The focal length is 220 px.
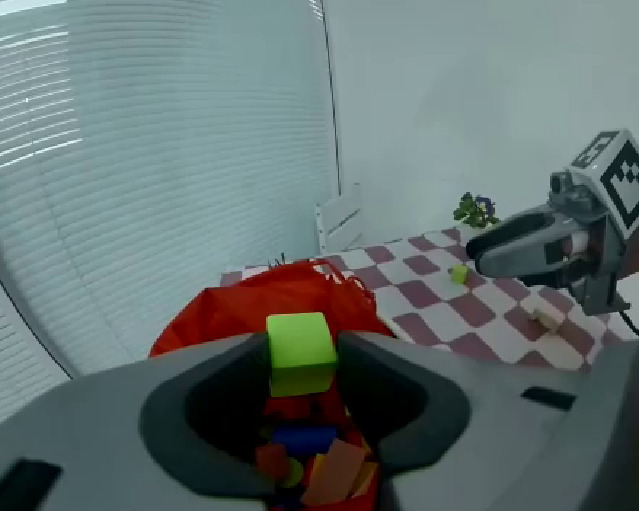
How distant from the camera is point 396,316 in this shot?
0.41 metres

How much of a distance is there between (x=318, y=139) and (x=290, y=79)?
241 mm

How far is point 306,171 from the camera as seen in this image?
0.76 metres

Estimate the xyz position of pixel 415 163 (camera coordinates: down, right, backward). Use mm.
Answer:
(-417, 454, -928)

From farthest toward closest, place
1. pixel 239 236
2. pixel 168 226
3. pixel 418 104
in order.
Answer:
pixel 418 104 → pixel 239 236 → pixel 168 226

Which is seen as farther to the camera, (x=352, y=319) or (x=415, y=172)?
(x=415, y=172)

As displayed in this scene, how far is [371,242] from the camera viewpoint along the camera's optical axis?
4.074ft

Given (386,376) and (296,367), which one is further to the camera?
(296,367)

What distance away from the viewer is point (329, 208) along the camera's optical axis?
804mm

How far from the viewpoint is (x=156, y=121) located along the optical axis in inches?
13.91

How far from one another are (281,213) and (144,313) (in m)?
0.51

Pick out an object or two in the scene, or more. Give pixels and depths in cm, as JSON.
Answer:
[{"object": "green block", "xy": [300, 353], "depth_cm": 10.0}, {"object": "container", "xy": [216, 319], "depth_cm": 16.0}]

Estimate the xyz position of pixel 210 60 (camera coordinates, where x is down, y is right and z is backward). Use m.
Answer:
(-0.482, -0.268, -0.380)

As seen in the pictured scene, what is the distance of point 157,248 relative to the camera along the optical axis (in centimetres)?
44.7

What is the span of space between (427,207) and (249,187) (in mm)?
825

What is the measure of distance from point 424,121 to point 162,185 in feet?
3.32

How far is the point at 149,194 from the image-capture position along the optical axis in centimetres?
39.7

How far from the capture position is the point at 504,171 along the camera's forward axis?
70.5 cm
